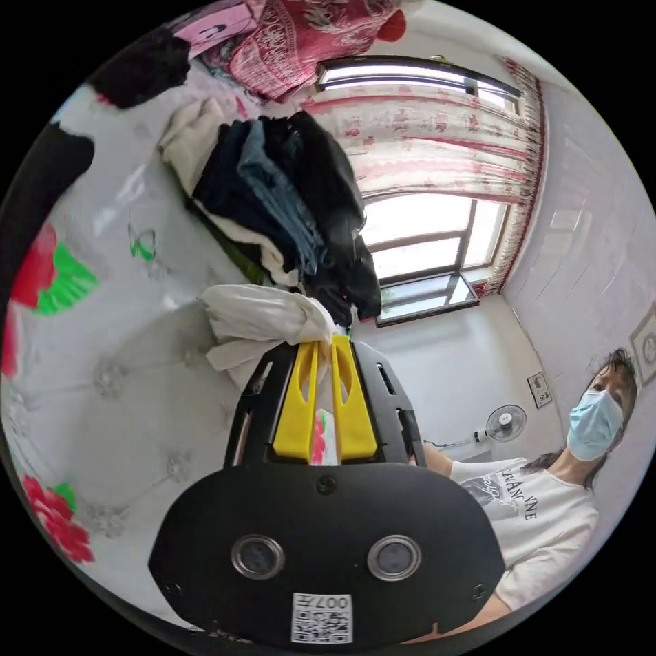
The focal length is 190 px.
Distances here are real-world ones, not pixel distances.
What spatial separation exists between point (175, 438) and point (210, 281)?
0.232 metres

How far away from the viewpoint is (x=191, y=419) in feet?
0.593

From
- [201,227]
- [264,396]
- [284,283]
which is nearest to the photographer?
[264,396]

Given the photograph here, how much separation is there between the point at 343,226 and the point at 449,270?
8.341 feet

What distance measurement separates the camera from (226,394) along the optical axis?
0.834 ft

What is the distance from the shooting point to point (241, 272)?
37.3 centimetres

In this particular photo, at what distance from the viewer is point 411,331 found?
7.495ft

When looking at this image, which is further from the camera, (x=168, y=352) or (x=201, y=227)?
(x=201, y=227)

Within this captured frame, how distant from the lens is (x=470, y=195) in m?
1.276

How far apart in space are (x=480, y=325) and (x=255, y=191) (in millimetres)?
2780

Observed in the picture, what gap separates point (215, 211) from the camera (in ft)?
0.787

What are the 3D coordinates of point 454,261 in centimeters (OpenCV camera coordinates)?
(169.2, -90.0, 219.5)

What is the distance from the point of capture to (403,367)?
83.73 inches

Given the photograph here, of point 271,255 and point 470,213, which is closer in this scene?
point 271,255

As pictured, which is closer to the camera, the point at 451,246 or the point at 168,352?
the point at 168,352

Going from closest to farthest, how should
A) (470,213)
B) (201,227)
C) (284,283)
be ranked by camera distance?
(201,227) < (284,283) < (470,213)

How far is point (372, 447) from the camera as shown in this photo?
0.060 meters

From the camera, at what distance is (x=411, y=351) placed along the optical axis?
7.147 feet

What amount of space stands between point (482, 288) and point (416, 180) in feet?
6.033

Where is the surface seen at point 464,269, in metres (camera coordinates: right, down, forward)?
(1.909, -0.835, 2.249)

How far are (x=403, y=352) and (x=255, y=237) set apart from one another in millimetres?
2190

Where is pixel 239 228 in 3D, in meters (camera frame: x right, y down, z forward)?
(-0.157, -0.177, 0.301)

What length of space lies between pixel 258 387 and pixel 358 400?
0.045m
